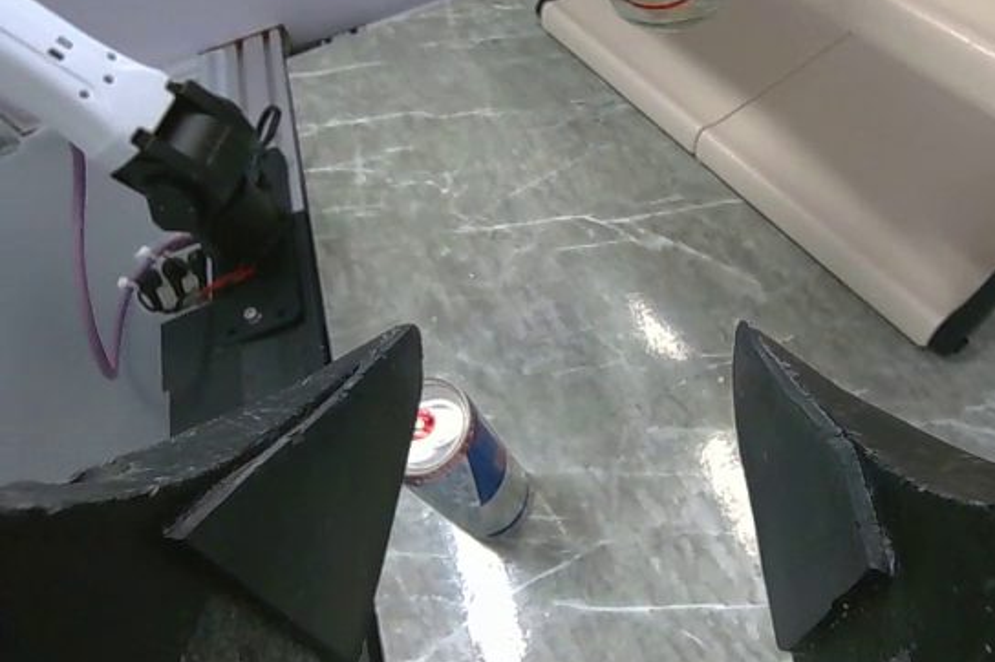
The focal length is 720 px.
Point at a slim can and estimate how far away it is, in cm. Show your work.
Pixel: (461, 469)
Opposite edges: (415, 494), (494, 435)
Size in pixels = sqrt((494 - 415)**2 + (494 - 435)**2) = 99 px
Physical size ~ 5.0 cm
Depth = focal length * physical size / size in pixels = 720 * 5.0 / 99 = 36.4 cm
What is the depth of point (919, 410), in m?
0.453
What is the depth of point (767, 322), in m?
0.503
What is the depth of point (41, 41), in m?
0.434
